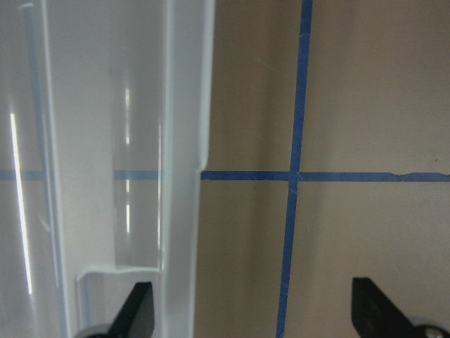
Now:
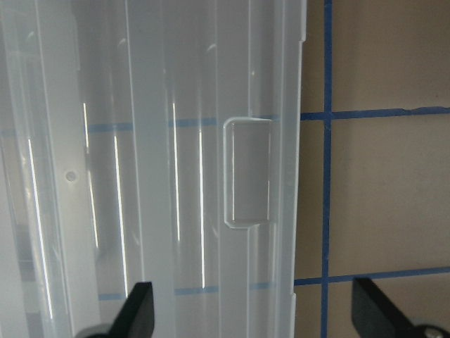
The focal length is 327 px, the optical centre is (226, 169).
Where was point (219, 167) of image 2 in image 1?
[151, 230]
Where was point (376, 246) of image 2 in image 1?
[343, 329]
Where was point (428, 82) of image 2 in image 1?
[427, 142]
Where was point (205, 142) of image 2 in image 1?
[135, 200]
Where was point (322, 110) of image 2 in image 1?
[287, 169]
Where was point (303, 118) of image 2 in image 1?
[261, 177]
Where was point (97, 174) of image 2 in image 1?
out of view
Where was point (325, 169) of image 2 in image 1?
[286, 239]
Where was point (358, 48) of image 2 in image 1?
[340, 95]
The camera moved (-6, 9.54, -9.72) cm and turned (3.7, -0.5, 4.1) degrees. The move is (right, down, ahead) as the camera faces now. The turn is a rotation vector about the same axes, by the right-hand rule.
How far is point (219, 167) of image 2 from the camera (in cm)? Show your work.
Match in image 1: (151, 230)
Lens distortion: small
Corrected for the turn = (151, 230) rotated by (-3.7, 0.5, -4.1) degrees = (158, 257)
Parallax in y = 257 − 167 = 90 px
Pixels from centre = 257 − 169 = 88 px
Depth = (focal length × move down − pixels from centre × move ahead) ÷ parallax = (327 × 9.54 − 88 × (-9.72)) ÷ 90 = (3119.58 − (-855.36)) ÷ 90 = 3974.94 ÷ 90 = 44.2 cm
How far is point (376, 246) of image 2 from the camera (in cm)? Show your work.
Match in image 1: (343, 329)
Lens distortion: small
Corrected for the turn = (343, 329) rotated by (-3.7, 0.5, -4.1) degrees = (363, 347)
Parallax in y = 347 − 246 = 101 px
Pixels from centre = 347 − 169 = 178 px
Depth = (focal length × move down − pixels from centre × move ahead) ÷ parallax = (327 × 9.54 − 178 × (-9.72)) ÷ 101 = (3119.58 − (-1730.16)) ÷ 101 = 4849.74 ÷ 101 = 48.0 cm
